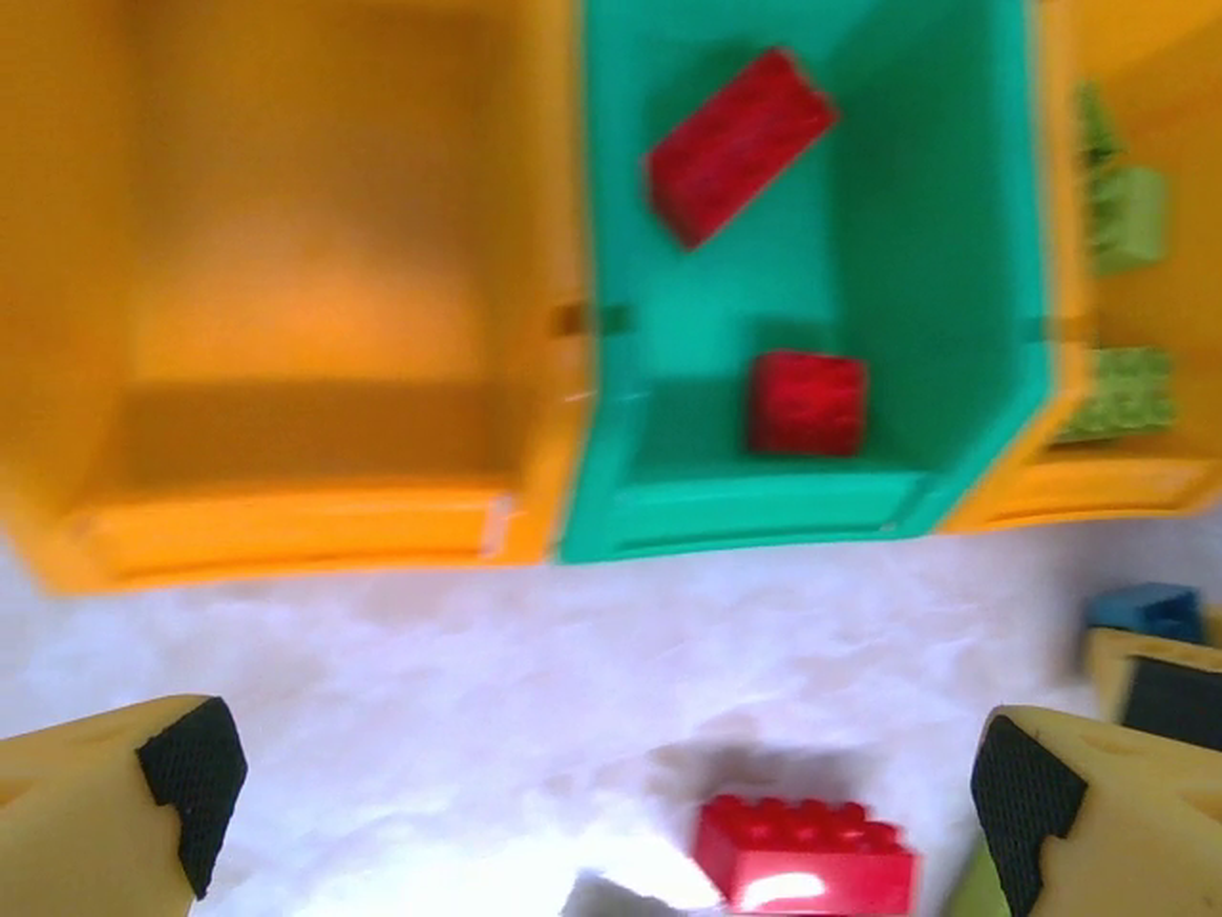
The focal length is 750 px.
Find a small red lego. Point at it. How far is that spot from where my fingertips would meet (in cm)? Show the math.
Where the fingertips would meet: at (604, 739), depth ≈ 9.4 cm
Small red lego: at (757, 125), depth ≈ 23.2 cm
Forward = object depth − fingertip depth = 23.2 − 9.4 = 13.8 cm
Right of the fingertips ≈ 4.8 cm
Down from the fingertips ≈ -14.0 cm
Straight-line distance = √(forward² + right² + down²) = √(13.8² + 4.8² + (-14.0)²) = 20.2 cm
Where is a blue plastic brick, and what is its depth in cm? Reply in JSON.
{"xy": [1156, 610], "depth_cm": 27.9}
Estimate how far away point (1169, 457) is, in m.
0.255
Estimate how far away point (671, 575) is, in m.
0.247
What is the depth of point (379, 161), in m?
0.223
